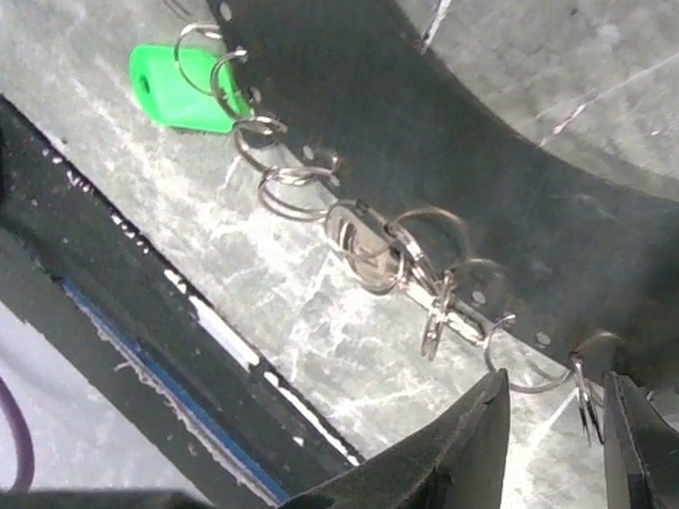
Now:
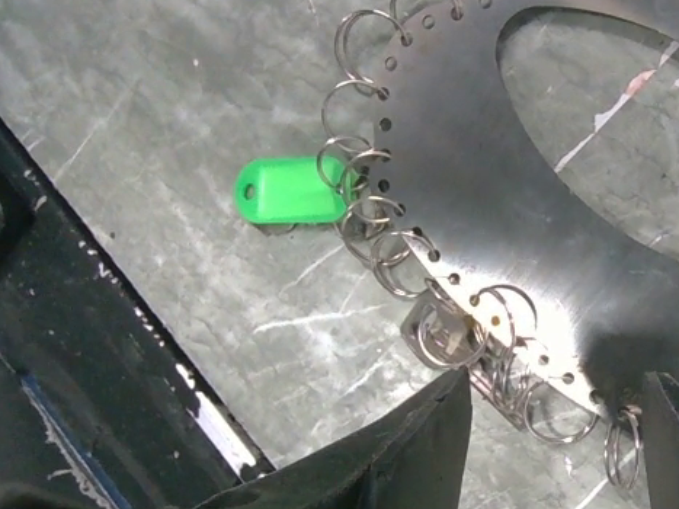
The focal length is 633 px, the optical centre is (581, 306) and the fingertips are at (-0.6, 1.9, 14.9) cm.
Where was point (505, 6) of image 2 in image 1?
out of view
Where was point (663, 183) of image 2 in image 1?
[575, 23]
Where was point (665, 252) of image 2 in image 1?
[592, 131]
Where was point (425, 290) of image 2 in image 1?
[339, 198]
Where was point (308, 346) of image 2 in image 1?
[260, 252]
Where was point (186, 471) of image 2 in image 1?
[212, 366]
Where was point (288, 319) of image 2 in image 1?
[233, 224]
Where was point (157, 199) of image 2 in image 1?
[80, 99]
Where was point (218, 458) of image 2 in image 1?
[230, 357]
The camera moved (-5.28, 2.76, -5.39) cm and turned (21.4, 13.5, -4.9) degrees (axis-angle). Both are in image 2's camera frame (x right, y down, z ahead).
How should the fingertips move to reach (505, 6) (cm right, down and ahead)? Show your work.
In image 1: out of view, so can't triangulate
Depth by eye: about 19.2 cm
Right of the camera = (x - centre x) * depth / focal length = (505 - 581) * 19.2 / 633 = -2.3 cm
Down from the camera = (y - centre y) * depth / focal length = (6 - 306) * 19.2 / 633 = -9.1 cm
From the fingertips = (right, down, depth) - fingertips = (-2.3, -9.1, 19.2) - (-0.6, 1.9, 14.9) = (-1.7, -11.0, 4.3) cm
Between the fingers? no
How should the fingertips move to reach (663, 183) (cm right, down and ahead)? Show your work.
In image 1: (575, 23)
Lens distortion: small
With the camera's turn undone = (575, 23) rotated by (-21.4, -13.5, 4.9) degrees = (442, 268)
Disparity in x = 442 - 663 = -221 px
Pixels from centre = 442 - 581 = -139 px
Depth = (focal length * move right - pixels from centre * move ahead) / disparity = (633 * (-5.28) - (-139) * (-5.39)) / (-221) = (-3342.24 - 749.21) / (-221) = -4091.45 / (-221) = 18.5 cm
Right of the camera = (x - centre x) * depth / focal length = (663 - 581) * 18.5 / 633 = 2.4 cm
Down from the camera = (y - centre y) * depth / focal length = (183 - 306) * 18.5 / 633 = -3.6 cm
From the fingertips = (right, down, depth) - fingertips = (2.4, -3.6, 18.5) - (-0.6, 1.9, 14.9) = (3.0, -5.5, 3.6) cm
Between the fingers? no
